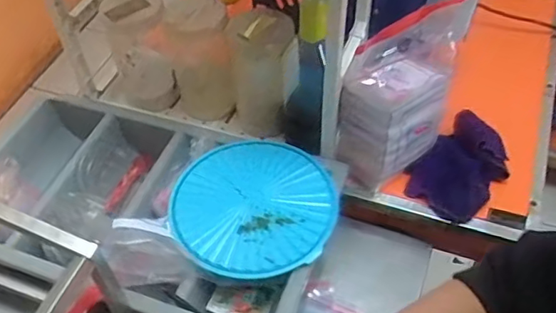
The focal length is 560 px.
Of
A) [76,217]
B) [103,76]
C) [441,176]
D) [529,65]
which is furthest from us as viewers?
[529,65]

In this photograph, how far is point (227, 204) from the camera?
2.311 feet

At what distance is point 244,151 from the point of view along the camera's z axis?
0.766m

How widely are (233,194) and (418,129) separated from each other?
9.97 inches

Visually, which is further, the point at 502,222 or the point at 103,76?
the point at 103,76

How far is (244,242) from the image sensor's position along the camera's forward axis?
67.2 cm

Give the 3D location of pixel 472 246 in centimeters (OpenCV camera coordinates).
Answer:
(26.2, 12.1, 76.1)

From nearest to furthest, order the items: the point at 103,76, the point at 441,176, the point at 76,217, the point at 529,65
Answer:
the point at 76,217 → the point at 441,176 → the point at 103,76 → the point at 529,65

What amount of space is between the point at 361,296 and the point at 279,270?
14.6 cm

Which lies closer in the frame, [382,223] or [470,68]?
[382,223]

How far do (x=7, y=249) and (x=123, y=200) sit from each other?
17.5 cm

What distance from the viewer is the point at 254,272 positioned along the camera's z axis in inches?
25.50

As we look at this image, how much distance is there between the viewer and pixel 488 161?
0.781 metres

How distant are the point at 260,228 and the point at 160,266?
12.7 centimetres

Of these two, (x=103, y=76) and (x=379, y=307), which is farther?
(x=103, y=76)

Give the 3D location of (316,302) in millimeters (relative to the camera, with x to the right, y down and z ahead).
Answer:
(50, 190, 728)

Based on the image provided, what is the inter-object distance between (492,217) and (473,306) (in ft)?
1.161

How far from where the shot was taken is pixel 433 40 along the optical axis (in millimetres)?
718

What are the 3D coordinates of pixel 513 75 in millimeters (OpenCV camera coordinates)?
(480, -164, 1157)

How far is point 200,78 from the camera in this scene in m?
0.902

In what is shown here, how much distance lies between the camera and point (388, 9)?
1154mm

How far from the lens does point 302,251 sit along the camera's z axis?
659mm

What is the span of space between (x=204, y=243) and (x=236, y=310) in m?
0.096
